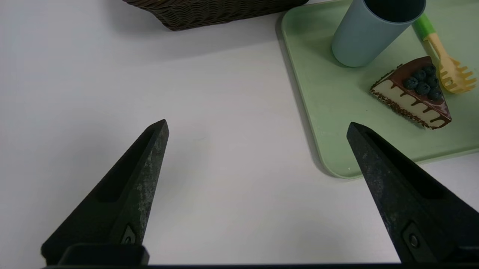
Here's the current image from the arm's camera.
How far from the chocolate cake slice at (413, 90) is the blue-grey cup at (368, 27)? 3.9 in.
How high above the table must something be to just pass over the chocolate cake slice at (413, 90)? 2.1 in.
